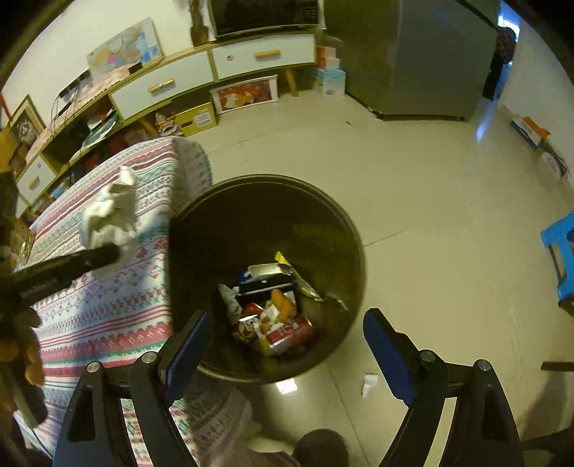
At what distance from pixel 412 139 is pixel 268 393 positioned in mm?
1040

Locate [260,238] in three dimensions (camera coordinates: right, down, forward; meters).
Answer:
(-0.048, -0.024, 0.381)

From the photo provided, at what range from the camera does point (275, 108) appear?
899mm

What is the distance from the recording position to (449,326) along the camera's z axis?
0.428 metres

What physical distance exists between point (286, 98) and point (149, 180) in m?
0.976

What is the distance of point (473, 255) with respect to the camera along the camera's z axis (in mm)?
507

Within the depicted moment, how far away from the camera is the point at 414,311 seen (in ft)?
1.503

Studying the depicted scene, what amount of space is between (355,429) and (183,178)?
0.606 m

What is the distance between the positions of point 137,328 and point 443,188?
0.901 meters

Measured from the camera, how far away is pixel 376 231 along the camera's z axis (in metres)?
0.566

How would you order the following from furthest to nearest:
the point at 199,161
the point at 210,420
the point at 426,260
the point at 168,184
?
1. the point at 426,260
2. the point at 199,161
3. the point at 168,184
4. the point at 210,420

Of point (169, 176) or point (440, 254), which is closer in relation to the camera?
point (169, 176)

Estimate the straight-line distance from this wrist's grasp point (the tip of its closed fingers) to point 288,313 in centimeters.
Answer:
28.0

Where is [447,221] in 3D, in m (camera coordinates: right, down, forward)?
(0.510, -0.099, 0.567)

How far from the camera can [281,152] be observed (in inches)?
28.92

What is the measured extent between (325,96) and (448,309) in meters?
1.109

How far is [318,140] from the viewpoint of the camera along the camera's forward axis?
0.757 metres

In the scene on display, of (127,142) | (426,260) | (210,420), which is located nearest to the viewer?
(210,420)

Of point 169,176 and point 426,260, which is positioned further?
point 426,260

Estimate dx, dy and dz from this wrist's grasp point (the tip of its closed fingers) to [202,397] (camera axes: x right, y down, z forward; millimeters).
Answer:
(-95, 123, 62)

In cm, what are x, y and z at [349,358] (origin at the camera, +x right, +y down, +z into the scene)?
(13.3, 23.0, 42.7)

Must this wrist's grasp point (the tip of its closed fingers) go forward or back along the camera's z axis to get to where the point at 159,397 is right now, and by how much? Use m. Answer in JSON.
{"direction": "back", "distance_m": 0.079}

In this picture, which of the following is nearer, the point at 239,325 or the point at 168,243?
the point at 168,243

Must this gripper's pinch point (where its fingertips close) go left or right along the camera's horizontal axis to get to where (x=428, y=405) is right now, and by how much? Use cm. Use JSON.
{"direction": "right", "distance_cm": 4.2}

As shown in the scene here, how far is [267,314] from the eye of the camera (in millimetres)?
400

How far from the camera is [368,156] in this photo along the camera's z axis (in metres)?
0.707

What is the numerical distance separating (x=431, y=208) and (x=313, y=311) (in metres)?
0.507
